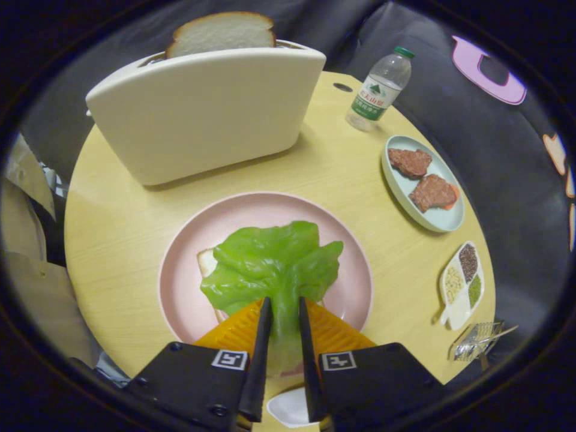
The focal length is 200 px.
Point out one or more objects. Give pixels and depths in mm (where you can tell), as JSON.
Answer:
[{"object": "round wooden table", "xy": [108, 222]}, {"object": "pale blue tray", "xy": [402, 183]}, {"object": "pink plate", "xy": [180, 300], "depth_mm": 140}, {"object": "cream toaster", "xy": [204, 114], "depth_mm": 129}, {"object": "shiny wrapper", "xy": [477, 340]}, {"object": "green lettuce leaf", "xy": [273, 263], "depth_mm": 131}]

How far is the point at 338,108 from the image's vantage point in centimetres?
33.3

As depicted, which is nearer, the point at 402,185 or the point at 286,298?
the point at 286,298

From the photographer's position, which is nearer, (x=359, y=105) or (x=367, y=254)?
(x=367, y=254)

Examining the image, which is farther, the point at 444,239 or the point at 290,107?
the point at 444,239

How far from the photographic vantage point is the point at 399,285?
0.663 feet

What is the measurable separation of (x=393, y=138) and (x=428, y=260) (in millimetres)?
234

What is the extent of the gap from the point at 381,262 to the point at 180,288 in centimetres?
21.9

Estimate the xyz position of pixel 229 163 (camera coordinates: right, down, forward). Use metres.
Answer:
(-0.067, -0.069, 0.211)

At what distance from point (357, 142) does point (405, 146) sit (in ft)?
0.352

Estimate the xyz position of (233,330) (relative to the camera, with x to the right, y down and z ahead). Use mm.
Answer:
(-31, 71, 88)

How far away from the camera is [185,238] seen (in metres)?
0.154

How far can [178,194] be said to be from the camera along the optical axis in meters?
0.200

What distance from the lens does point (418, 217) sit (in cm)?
22.5

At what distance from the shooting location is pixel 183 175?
19.2 cm

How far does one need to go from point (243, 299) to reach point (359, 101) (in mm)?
351

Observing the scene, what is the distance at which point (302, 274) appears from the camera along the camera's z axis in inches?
5.11

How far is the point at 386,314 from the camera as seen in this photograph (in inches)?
7.26
